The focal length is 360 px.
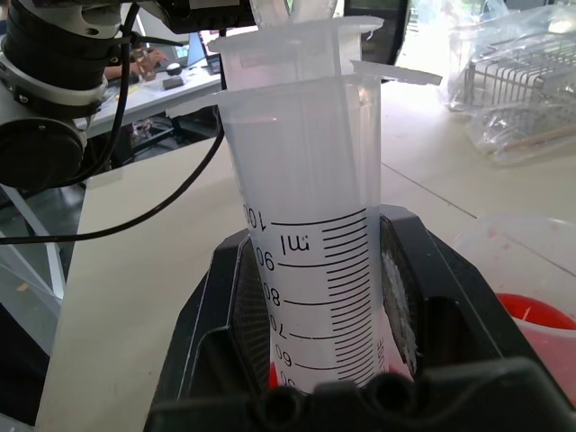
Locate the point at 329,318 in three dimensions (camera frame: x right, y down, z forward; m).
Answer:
(0.011, 0.025, 0.086)

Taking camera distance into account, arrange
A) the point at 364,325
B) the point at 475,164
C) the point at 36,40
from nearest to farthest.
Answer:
the point at 364,325
the point at 36,40
the point at 475,164

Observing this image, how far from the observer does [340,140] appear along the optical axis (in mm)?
73

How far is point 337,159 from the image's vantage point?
7.4cm

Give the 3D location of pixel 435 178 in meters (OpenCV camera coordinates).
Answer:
(0.184, -0.042, 0.429)

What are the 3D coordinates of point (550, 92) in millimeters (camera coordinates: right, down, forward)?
(290, -132, 382)

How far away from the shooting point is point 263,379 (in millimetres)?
71

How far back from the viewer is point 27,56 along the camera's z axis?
0.209 metres

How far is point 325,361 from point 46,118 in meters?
0.240

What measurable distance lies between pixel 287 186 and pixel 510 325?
0.050m

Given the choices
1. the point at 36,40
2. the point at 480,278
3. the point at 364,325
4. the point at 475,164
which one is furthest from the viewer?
the point at 475,164

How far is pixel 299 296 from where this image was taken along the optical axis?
8.4cm

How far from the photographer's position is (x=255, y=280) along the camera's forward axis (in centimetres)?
8.5

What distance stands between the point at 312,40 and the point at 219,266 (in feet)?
0.166

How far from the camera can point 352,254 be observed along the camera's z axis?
8.1cm

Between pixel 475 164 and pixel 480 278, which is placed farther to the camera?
pixel 475 164

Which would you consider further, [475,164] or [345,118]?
[475,164]

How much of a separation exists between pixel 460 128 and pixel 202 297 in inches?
21.80

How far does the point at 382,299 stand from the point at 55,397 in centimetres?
27.9

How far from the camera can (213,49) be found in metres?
0.076

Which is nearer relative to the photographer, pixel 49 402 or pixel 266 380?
pixel 266 380

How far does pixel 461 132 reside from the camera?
20.13 inches

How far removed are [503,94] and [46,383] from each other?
21.69 inches
